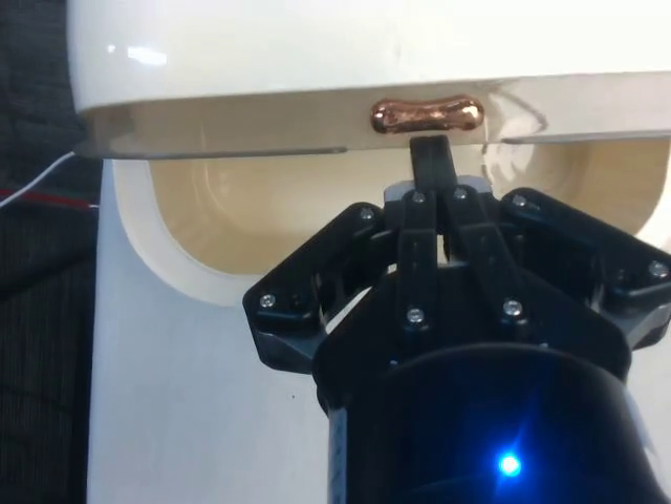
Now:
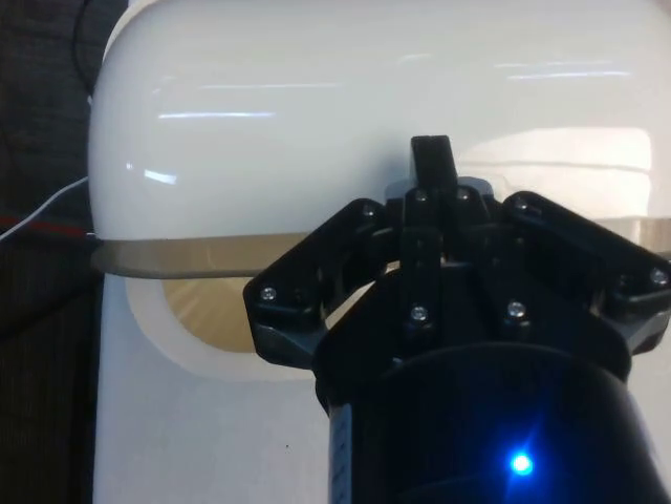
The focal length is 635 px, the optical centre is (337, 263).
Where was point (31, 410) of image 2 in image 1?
[32, 385]
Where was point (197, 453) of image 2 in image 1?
[199, 404]
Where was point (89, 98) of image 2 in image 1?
hidden
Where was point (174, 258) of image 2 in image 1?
[168, 127]
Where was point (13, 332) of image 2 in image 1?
[9, 292]
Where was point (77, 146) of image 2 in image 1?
hidden
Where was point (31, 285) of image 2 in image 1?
[32, 257]
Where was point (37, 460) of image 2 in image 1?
[37, 437]
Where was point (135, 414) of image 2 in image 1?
[133, 362]
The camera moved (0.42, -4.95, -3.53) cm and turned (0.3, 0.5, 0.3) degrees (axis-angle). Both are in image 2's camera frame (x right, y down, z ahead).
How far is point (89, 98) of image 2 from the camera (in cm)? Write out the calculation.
In image 1: hidden, so can't triangulate
Depth ≈ 134.4 cm
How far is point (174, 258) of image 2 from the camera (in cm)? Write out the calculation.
In image 1: (168, 127)
Lens distortion: small
With the camera's turn undone = (168, 127) rotated by (-0.3, -0.5, -0.3) degrees = (162, 131)
Shift in y = 131 - 258 = -127 px
Pixels from centre = 131 - 263 = -132 px
Depth = (focal length · move down - pixels from centre · move ahead) / shift = (635 · (-4.95) - (-132) · (-3.53)) / (-127) = (-3143.25 - 465.96) / (-127) = -3609.21 / (-127) = 28.4 cm
